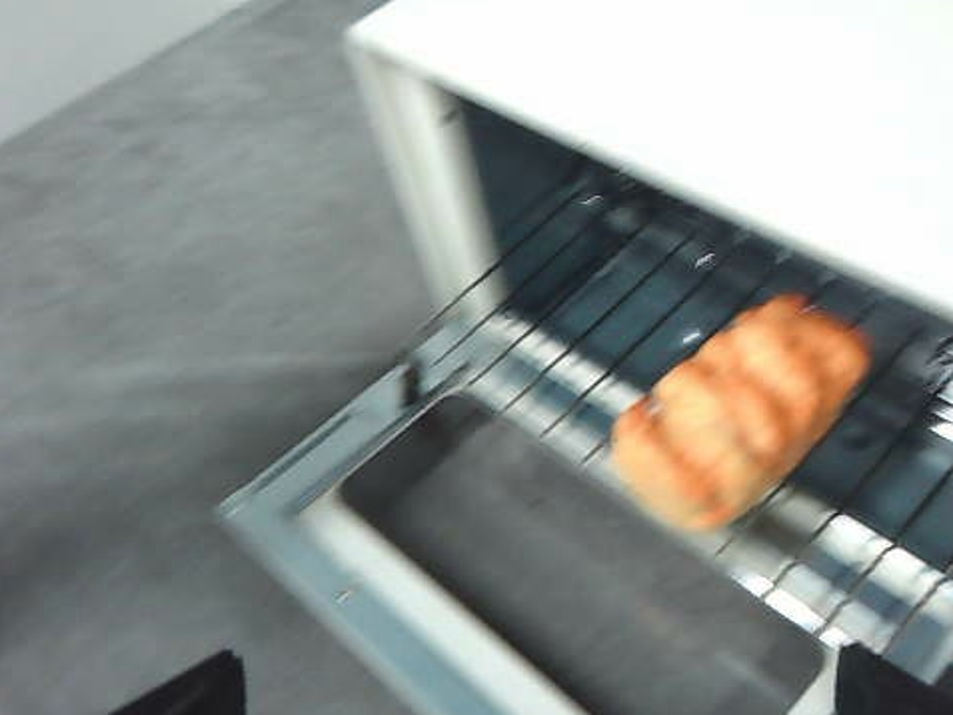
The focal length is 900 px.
Query: Give the up/down error between the gripper's forward axis and the oven, measured in the wrist camera view. In centimeters, please. Use a full sentence.
Result: In the tool frame, the up-or-down offset from the tool line to the oven is 5.6 centimeters up.
Query: What advance is still needed to bring the fingertips level with the bread seen at 730,422? In centimeters, please. Use a full sentence.
Result: The forward distance from the fingertips along the approach axis to the bread seen at 730,422 is 19.9 centimeters.
Query: What lateral correction lines the TCP up with the oven? In centimeters, please. Use a full sentence.
Result: The off-center distance of the oven from the gripper centerline is 2.7 centimeters right.
Query: Should the end effector go left or right so it's aligned with the bread seen at 730,422? Use a full sentence.
Result: Measured against the claw, the bread seen at 730,422 lies right.
Query: How far forward must the end effector still travel before its fingertips come level with the oven? In centimeters, please. Use a full sentence.
Result: The gripper's remaining advance to be level with the oven is 20.8 centimeters.
